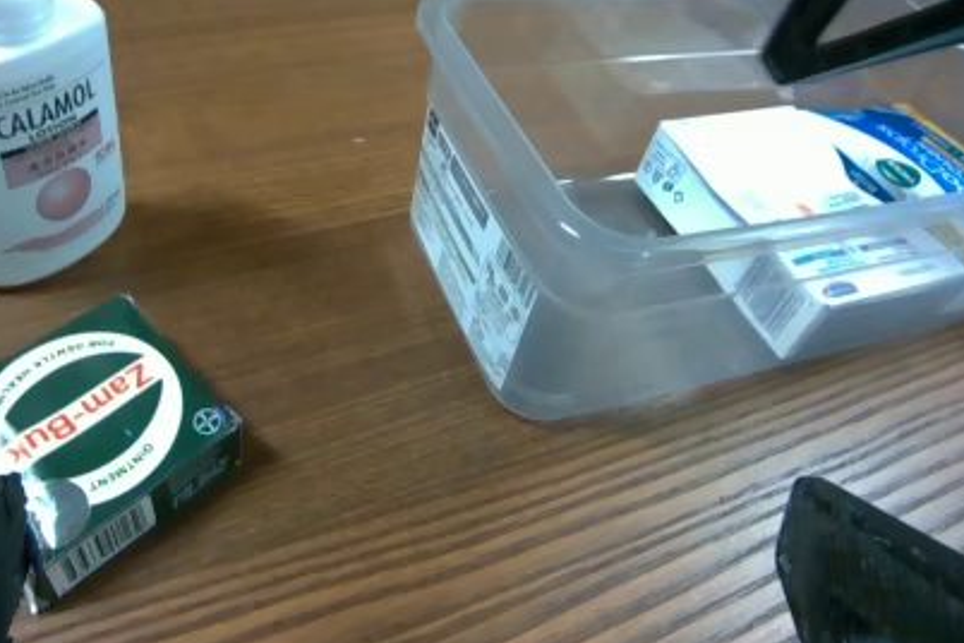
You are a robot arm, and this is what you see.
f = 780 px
Q1. If I crop the image to keep only what lies right of the gripper, will the white bottle near (x=5, y=80) still be in the crop?
A1. No.

Q2. To blur out the white bottle near (x=5, y=80) for privacy, which half of the image can stay sharp, right or left?
A2. Right.

